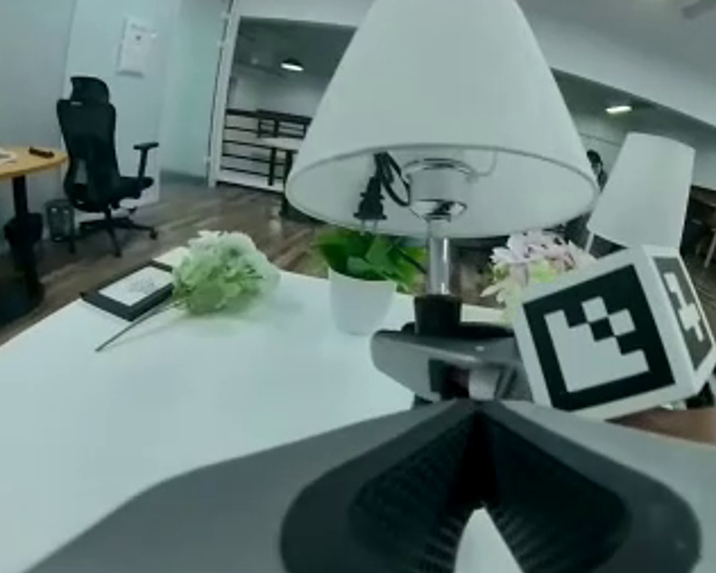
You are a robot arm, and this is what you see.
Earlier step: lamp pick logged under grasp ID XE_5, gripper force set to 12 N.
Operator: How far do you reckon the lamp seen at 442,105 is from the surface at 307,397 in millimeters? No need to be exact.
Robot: 346 millimetres
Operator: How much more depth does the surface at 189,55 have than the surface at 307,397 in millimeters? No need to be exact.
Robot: 2806 millimetres
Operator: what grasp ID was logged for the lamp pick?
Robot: Grasp ID XE_5
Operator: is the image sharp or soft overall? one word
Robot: Soft
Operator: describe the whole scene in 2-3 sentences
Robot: A wrist-camera view looks across a white table holding a potted green plant, a pale flower on a stem and a dark-edged flat item, with a lamp right in front of the gripper. A cube with black and white markers is on the right, with pinkish flowers and another pale lampshade behind it. The background has a wood-look floor, a black office chair and a wooden-topped desk on the left.
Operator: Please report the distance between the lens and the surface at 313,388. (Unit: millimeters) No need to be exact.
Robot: 409 millimetres
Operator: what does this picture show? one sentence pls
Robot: A gripper is at a lamp with a pale shade over a white table, with flowers and a potted plant nearby in an office-like room.
